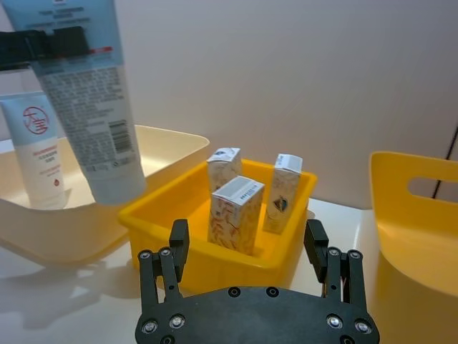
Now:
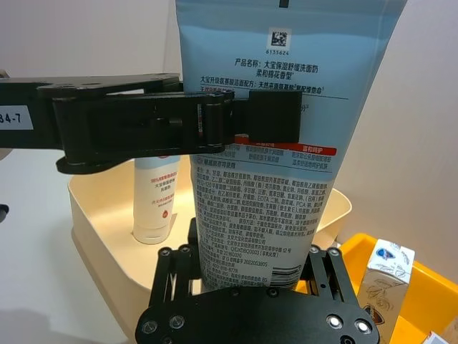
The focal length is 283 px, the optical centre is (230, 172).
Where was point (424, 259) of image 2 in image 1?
[264, 162]
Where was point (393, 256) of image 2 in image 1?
[224, 153]
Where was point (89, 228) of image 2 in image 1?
out of view
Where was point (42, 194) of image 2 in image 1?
out of view
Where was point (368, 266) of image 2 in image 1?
[208, 160]
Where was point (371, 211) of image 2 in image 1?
[225, 142]
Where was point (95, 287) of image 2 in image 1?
[6, 249]
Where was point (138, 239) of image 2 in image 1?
hidden
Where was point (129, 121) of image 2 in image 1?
out of view
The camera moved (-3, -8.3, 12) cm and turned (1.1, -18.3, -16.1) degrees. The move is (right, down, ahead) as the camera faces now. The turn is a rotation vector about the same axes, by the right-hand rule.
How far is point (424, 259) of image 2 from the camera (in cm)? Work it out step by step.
Match in image 1: (264, 162)
Lens distortion: small
Corrected for the turn = (264, 162) rotated by (-1.1, 18.3, 16.1) degrees = (362, 191)
Shift in y = 191 - 259 = -68 px
Pixels from centre = 191 - 172 = 19 px
Depth = (focal length · move down - pixels from centre · move ahead) / shift = (283 · (-8.3) - 19 · 12) / (-68) = (-2348.9 - 228) / (-68) = -2576.9 / (-68) = 37.9 cm
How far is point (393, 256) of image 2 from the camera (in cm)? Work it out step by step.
Match in image 1: (224, 153)
Lens distortion: small
Corrected for the turn = (224, 153) rotated by (-1.1, 18.3, 16.1) degrees = (321, 170)
Shift in y = 170 - 256 = -86 px
Pixels from centre = 170 - 172 = -2 px
Depth = (focal length · move down - pixels from centre · move ahead) / shift = (283 · (-8.3) - (-2) · 12) / (-86) = (-2348.9 - (-24)) / (-86) = -2324.9 / (-86) = 27.0 cm
